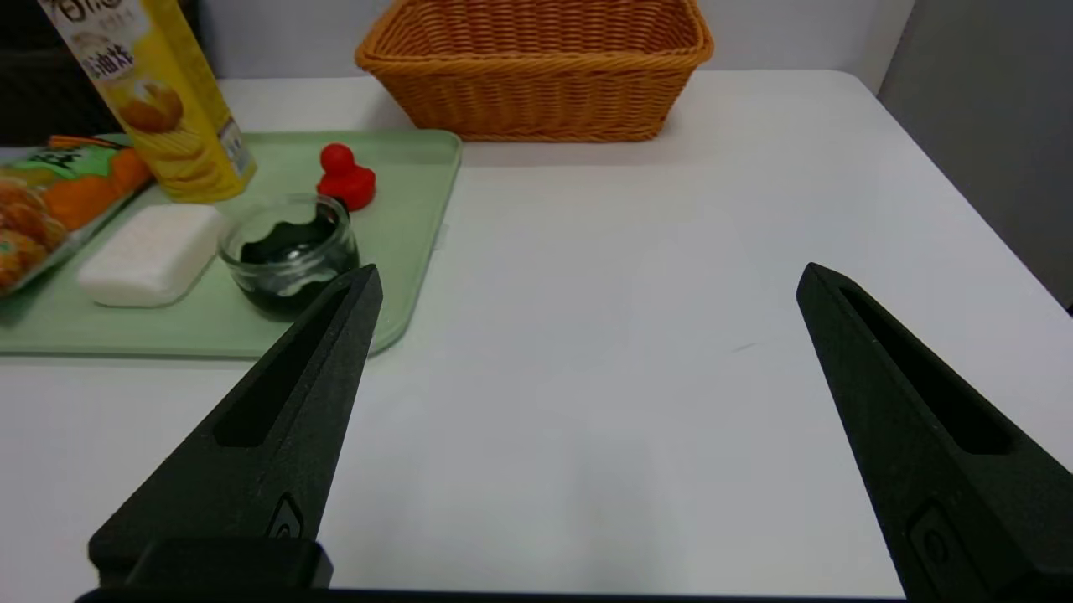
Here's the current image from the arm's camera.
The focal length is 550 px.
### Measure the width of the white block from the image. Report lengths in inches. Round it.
4 inches.

